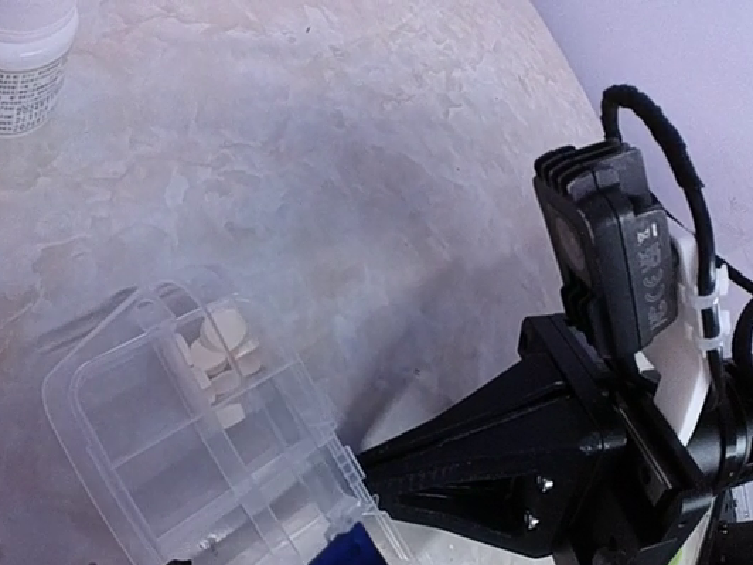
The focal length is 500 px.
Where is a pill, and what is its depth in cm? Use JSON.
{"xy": [232, 326], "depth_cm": 15.9}
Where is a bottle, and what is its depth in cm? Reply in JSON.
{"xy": [17, 38], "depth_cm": 8.4}
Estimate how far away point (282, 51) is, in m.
0.203
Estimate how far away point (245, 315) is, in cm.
16.2
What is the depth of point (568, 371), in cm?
16.0
